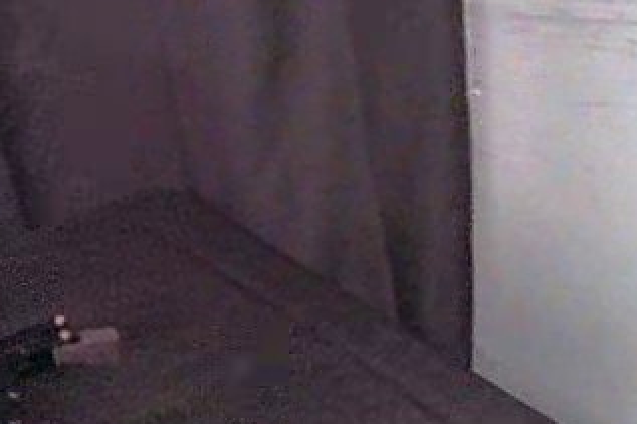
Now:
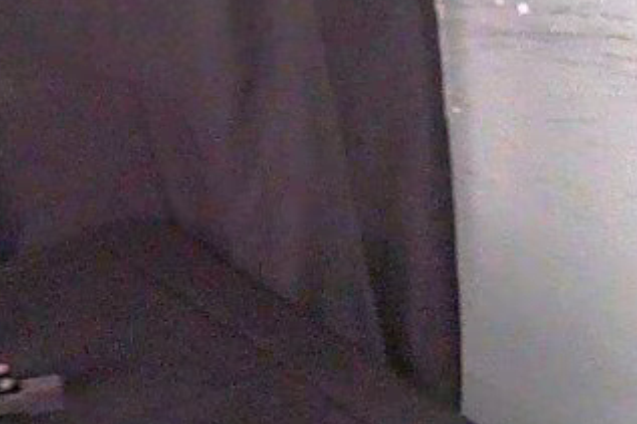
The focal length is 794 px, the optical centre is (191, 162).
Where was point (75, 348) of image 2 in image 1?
[107, 312]
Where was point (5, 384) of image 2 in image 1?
[64, 335]
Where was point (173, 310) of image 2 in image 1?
[202, 278]
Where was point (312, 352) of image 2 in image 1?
[339, 319]
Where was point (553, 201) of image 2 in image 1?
[570, 183]
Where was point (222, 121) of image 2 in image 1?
[247, 98]
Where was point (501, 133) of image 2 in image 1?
[521, 116]
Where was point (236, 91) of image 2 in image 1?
[262, 68]
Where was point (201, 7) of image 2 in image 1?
out of view
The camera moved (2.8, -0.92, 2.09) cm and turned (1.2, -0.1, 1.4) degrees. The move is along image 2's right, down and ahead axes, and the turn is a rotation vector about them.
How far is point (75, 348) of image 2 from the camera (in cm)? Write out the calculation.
Same point in image 1: (107, 312)
Lens distortion: small
Without the rotation = (107, 312) rotated by (-1.2, 0.1, -1.4) degrees = (112, 331)
Disparity in x = 112 - 75 = 37 px
Pixels from centre = 112 - 191 = -79 px
Depth = (focal length * move right - pixels from centre * move ahead) / disparity = (794 * 2.8 - (-79) * 2.09) / 37 = (2223.2 - (-165.11)) / 37 = 2388.31 / 37 = 64.5 cm
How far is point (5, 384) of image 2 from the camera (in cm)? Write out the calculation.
Same point in image 1: (64, 335)
Lens distortion: small
Without the rotation = (64, 335) rotated by (-1.2, 0.1, -1.4) degrees = (69, 356)
Disparity in x = 69 - 5 = 64 px
Pixels from centre = 69 - 191 = -122 px
Depth = (focal length * move right - pixels from centre * move ahead) / disparity = (794 * 2.8 - (-122) * 2.09) / 64 = (2223.2 - (-254.98)) / 64 = 2478.18 / 64 = 38.7 cm
